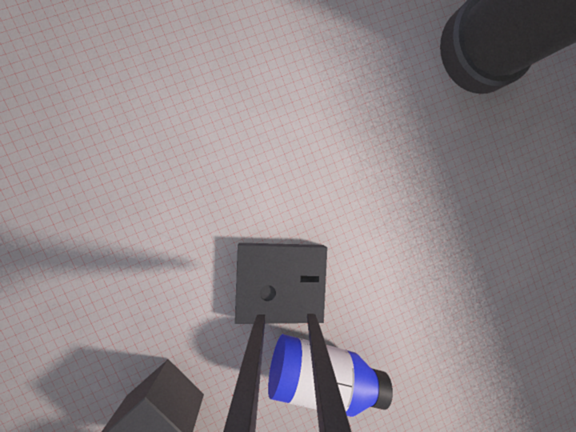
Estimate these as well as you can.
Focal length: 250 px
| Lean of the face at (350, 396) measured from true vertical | 82° |
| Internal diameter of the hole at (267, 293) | 1.5 centimeters |
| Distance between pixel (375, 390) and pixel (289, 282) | 11.5 centimeters |
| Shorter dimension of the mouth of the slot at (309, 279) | 0.6 centimeters |
